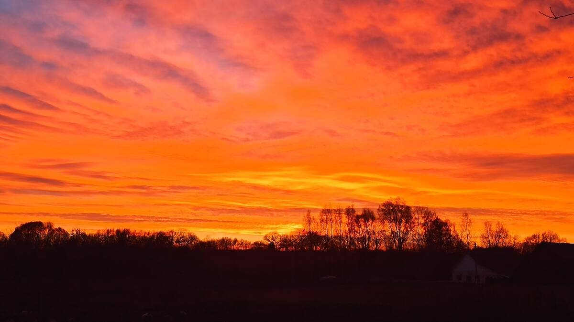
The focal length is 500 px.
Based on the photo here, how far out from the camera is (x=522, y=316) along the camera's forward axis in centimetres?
2506

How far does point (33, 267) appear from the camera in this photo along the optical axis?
55500 mm

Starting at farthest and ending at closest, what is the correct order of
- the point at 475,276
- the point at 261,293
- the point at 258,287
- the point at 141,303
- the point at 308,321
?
the point at 475,276 → the point at 258,287 → the point at 261,293 → the point at 141,303 → the point at 308,321

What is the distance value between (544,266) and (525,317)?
35.8 meters

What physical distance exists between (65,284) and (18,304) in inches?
670

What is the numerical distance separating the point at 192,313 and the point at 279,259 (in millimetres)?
44463

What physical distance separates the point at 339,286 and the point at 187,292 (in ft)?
64.9

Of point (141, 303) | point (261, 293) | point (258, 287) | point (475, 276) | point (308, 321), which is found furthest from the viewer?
point (475, 276)

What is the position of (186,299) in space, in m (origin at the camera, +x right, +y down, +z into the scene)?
(-7.94, 10.92, 39.53)

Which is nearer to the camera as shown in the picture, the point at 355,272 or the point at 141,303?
the point at 141,303

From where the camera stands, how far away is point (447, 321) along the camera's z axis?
24891 millimetres

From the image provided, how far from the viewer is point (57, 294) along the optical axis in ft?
144

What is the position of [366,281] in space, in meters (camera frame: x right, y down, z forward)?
(11.05, 16.76, 69.56)

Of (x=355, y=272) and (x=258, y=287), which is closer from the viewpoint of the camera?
(x=258, y=287)

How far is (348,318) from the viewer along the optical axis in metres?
27.1

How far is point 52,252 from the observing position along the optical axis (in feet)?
193

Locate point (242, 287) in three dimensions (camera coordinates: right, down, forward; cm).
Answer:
(-512, 1465, 5803)

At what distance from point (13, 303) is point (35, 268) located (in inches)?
854

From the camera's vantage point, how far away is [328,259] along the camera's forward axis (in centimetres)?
7875

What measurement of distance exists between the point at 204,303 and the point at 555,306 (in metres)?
21.8

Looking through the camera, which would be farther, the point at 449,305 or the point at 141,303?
the point at 141,303

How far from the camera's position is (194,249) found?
7338 centimetres

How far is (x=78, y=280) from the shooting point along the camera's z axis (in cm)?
5456
